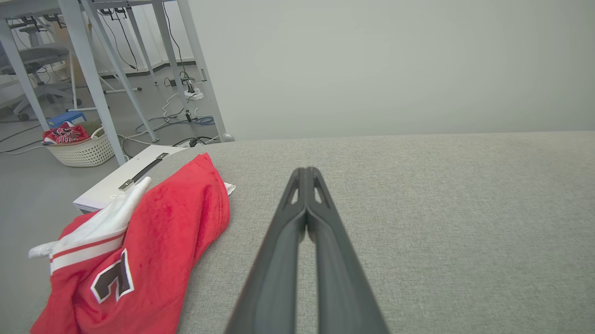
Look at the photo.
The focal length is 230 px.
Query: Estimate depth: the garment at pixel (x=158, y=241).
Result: 0.223 meters.
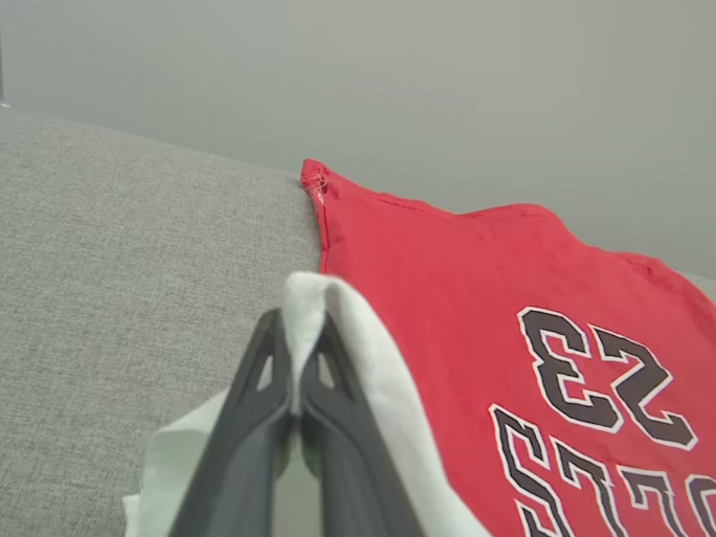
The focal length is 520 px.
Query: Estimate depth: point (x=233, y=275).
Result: 0.263 meters.
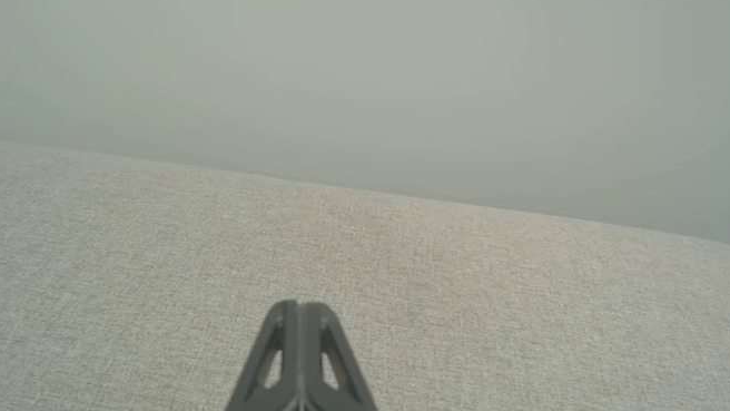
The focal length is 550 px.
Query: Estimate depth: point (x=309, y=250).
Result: 0.364 meters.
